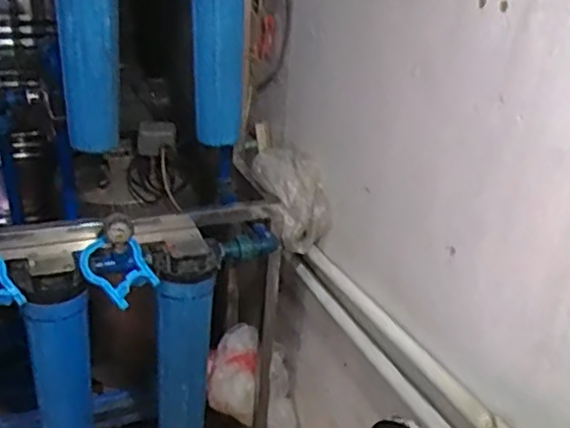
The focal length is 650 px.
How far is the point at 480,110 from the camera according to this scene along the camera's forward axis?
0.963 meters

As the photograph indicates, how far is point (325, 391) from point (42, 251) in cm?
81.4

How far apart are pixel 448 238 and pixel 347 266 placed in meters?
0.405

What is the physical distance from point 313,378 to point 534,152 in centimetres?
104.3

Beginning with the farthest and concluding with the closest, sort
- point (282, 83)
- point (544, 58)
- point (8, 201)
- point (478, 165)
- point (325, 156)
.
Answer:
point (8, 201) → point (282, 83) → point (325, 156) → point (478, 165) → point (544, 58)

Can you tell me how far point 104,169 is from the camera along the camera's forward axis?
1.809m

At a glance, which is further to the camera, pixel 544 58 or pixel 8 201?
pixel 8 201

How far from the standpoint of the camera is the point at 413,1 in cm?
113.6

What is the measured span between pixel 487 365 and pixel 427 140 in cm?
38.8

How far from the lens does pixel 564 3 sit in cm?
79.5

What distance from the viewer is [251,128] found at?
5.833ft

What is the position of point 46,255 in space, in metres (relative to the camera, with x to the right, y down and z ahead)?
(-0.468, 0.081, 1.266)

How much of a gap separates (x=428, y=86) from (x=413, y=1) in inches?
6.43

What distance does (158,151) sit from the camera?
1771 millimetres

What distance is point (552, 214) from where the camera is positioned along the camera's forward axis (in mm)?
860

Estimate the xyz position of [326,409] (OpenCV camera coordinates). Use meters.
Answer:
(0.109, 0.511, 1.674)

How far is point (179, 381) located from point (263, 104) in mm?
767

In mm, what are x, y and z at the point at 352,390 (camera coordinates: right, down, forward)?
(168, 440, 1604)

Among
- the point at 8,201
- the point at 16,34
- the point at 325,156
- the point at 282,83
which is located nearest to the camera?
the point at 325,156

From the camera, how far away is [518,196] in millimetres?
912

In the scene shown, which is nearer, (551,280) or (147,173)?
(551,280)

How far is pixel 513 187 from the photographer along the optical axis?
0.918m

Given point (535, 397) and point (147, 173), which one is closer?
point (535, 397)
